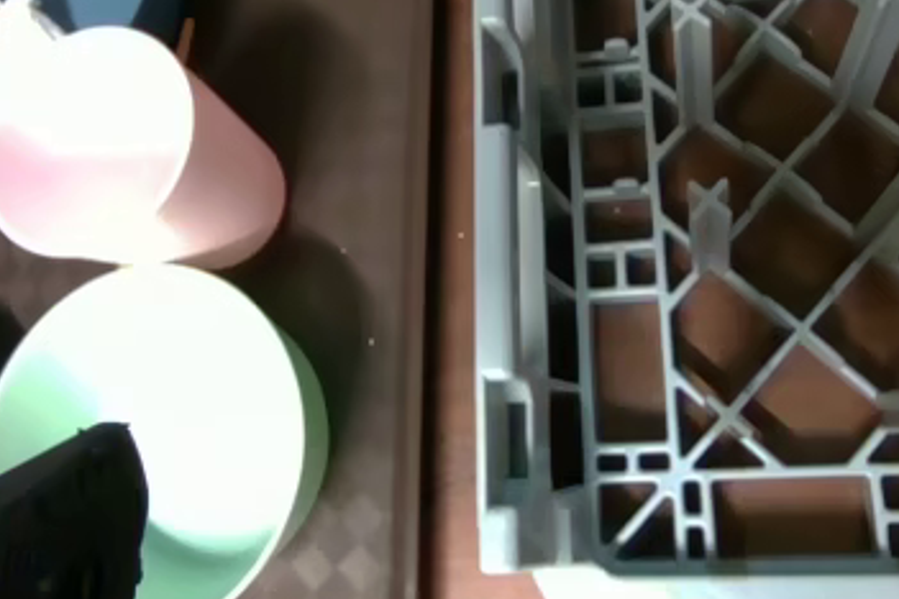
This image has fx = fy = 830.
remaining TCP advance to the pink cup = 198 millimeters
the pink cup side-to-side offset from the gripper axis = Left by 146 millimeters
